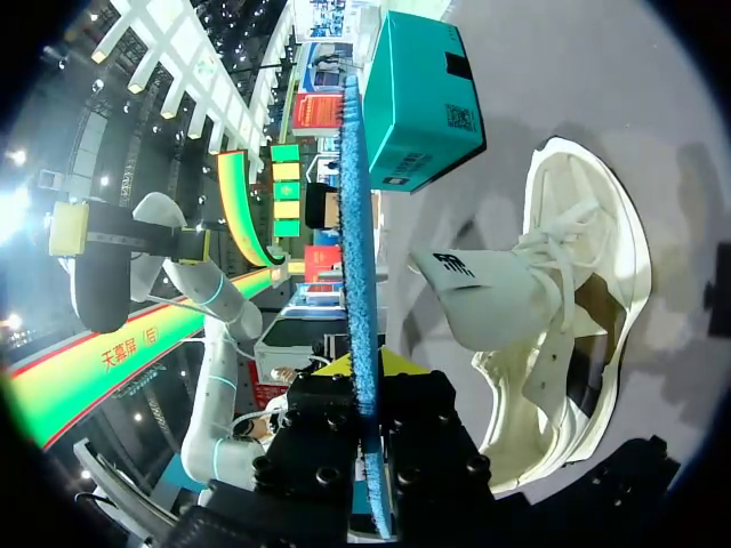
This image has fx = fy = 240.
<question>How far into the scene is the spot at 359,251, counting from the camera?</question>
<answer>About 2.5 inches.</answer>
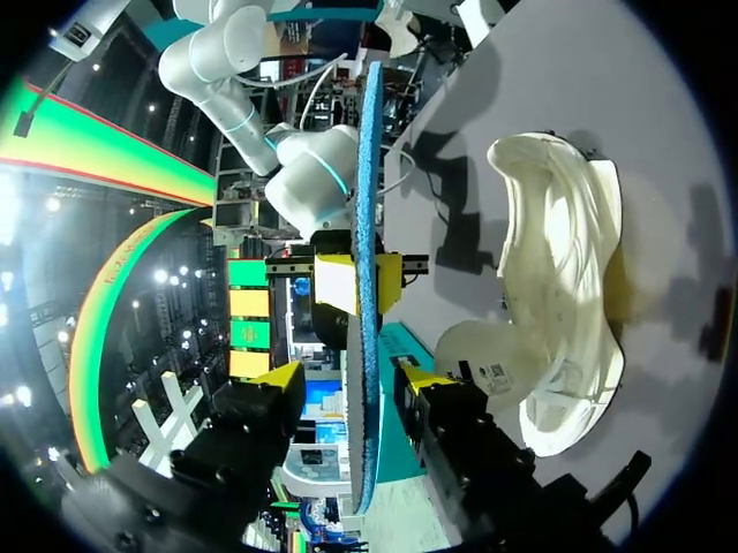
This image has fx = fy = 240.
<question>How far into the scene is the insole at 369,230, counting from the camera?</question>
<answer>About 3.4 inches.</answer>
